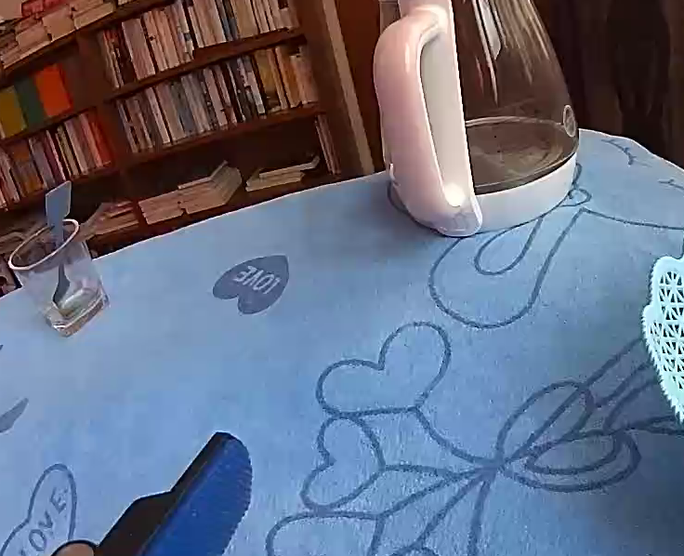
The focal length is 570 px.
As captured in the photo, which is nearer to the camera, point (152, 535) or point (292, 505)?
point (152, 535)

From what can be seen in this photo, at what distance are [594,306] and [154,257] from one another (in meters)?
0.397

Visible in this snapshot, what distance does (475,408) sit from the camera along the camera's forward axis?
0.259 metres

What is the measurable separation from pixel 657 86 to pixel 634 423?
3.580 feet

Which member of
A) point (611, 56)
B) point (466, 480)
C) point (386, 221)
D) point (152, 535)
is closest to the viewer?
point (152, 535)

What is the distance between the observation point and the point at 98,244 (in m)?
2.129

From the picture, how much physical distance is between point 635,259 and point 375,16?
1743 mm

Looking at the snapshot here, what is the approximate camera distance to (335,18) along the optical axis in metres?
1.835

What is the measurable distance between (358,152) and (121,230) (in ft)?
3.096

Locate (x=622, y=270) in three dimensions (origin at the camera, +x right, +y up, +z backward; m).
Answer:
(0.164, 0.005, -0.308)

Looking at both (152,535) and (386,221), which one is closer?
(152,535)

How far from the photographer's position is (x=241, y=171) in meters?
2.066

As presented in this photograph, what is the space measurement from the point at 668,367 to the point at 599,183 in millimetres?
255

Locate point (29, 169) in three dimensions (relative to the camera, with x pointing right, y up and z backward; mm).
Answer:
(-1334, 432, -2111)

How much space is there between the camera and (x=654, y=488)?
0.190 m

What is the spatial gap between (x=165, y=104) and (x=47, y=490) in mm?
1825

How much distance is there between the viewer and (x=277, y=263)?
1.463 ft

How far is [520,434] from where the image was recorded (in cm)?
23.8

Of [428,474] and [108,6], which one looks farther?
[108,6]

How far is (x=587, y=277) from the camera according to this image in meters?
0.313

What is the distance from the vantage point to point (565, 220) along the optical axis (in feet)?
1.247

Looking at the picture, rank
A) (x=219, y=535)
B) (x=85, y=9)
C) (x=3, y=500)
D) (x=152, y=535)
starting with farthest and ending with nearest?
(x=85, y=9) > (x=3, y=500) > (x=219, y=535) > (x=152, y=535)

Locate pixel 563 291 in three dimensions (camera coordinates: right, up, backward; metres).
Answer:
(0.126, -0.008, -0.309)
